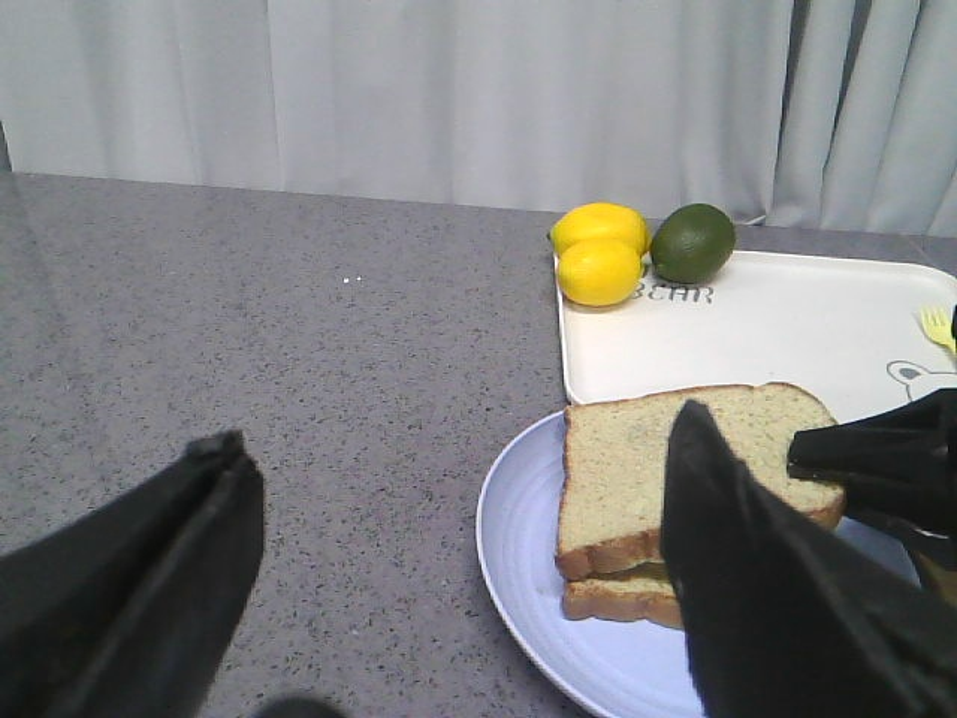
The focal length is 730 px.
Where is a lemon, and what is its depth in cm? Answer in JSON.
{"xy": [600, 272], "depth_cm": 59.5}
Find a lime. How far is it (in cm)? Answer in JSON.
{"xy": [693, 246], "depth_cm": 63.3}
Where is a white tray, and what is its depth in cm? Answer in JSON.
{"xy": [826, 325], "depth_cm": 62.2}
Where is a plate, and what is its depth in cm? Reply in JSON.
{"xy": [619, 669], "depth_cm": 34.9}
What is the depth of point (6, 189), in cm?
76.1
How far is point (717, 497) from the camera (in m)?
0.10
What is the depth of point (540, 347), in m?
0.57
